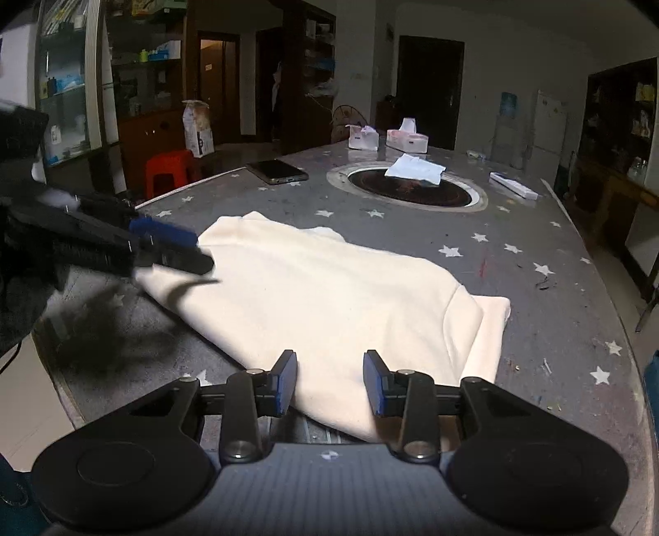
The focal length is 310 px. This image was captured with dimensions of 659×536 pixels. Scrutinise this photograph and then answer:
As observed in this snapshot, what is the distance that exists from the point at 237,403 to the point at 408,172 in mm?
639

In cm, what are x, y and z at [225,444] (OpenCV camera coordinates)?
(-2.2, 3.4, 5.7)

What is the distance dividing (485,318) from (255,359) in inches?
6.36

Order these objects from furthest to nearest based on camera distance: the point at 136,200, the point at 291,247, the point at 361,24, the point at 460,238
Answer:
the point at 361,24, the point at 136,200, the point at 460,238, the point at 291,247

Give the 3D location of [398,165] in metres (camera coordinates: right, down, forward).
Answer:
(0.158, -0.270, 0.643)

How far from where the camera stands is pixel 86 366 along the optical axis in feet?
0.55

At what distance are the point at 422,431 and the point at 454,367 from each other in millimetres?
108

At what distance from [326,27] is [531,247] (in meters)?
4.47

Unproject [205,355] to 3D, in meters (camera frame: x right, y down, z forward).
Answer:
(-0.083, 0.047, 0.191)

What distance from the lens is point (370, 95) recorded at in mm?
3637

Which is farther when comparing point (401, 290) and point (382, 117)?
point (382, 117)

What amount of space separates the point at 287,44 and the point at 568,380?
4207mm

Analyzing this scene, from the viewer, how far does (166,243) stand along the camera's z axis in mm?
168

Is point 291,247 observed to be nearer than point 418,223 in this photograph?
Yes

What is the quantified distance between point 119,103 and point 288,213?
2149 millimetres

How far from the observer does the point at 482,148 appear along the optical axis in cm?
397.6

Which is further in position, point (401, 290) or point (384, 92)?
point (384, 92)

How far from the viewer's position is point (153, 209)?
0.41 meters

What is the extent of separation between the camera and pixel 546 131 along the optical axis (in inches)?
119.34

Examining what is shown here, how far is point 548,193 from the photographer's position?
2.135ft

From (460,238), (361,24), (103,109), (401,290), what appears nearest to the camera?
(401,290)

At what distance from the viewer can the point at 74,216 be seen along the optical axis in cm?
11.7

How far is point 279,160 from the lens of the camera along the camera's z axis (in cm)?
62.7
